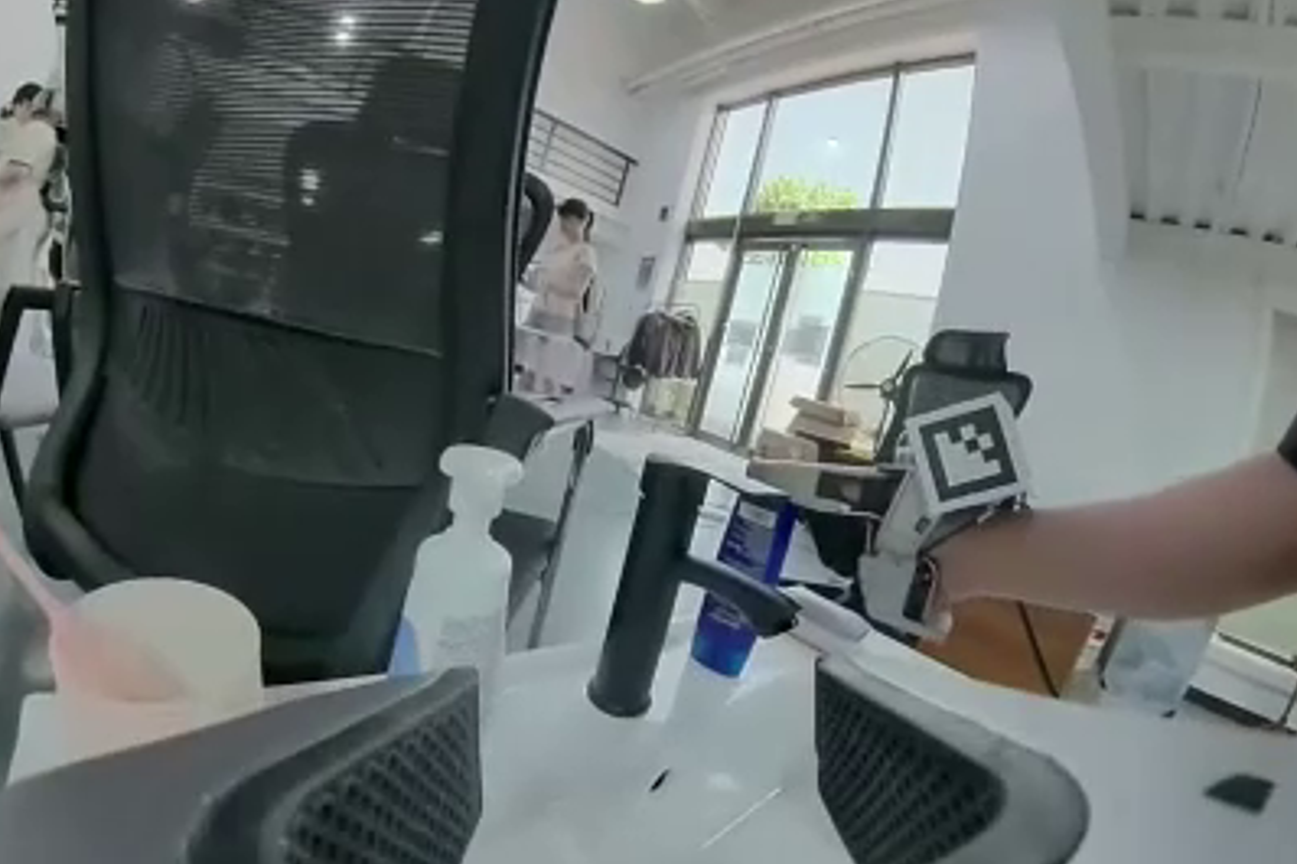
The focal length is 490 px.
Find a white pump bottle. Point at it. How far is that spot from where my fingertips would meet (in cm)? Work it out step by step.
Where the fingertips would meet: pixel (679, 653), depth ≈ 11.0 cm
White pump bottle: pixel (467, 555), depth ≈ 21.9 cm
Ahead = object depth - fingertip depth = 21.9 - 11.0 = 10.9 cm
Right of the fingertips ≈ -9.1 cm
Down from the fingertips ≈ 0.7 cm
Distance = √(ahead² + right² + down²) = √(10.9² + (-9.1)² + 0.7²) = 14.2 cm
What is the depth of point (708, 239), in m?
5.660
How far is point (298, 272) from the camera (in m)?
0.269
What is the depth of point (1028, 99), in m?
2.836
